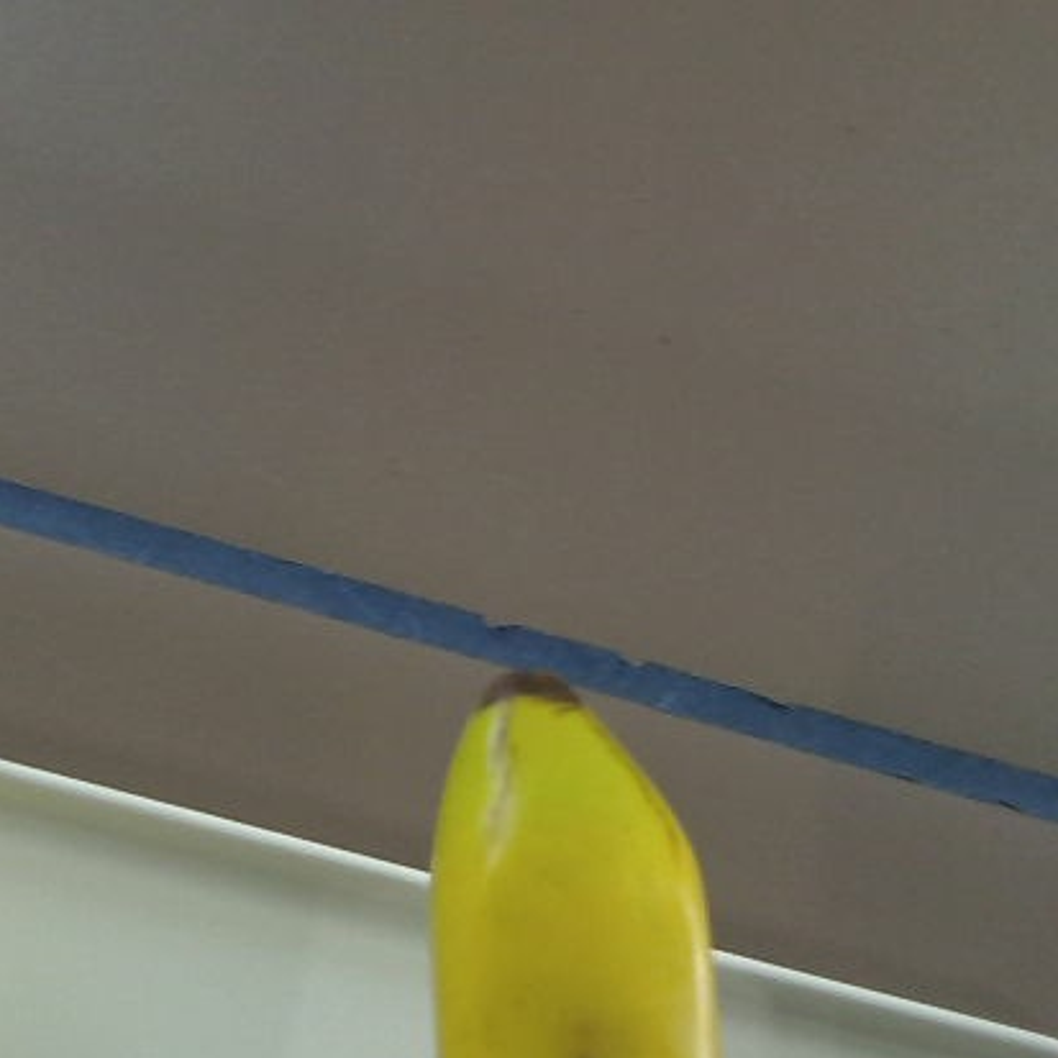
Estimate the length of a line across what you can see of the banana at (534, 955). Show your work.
Physical size: about 3.1 cm
Opposite edges: (435, 961), (709, 946)
Size in pixels = sqrt((709 - 435)^2 + (961 - 946)^2) = 274 px
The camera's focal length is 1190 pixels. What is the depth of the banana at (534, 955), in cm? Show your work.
Depth = focal length * physical size / size in pixels = 1190 * 3.1 / 274 = 13.5 cm
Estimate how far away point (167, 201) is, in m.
0.277
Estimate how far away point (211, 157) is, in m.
0.280
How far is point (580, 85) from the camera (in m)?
0.293
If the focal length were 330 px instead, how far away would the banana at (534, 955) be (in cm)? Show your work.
Depth = focal length * physical size / size in pixels = 330 * 3.1 / 274 = 3.7 cm
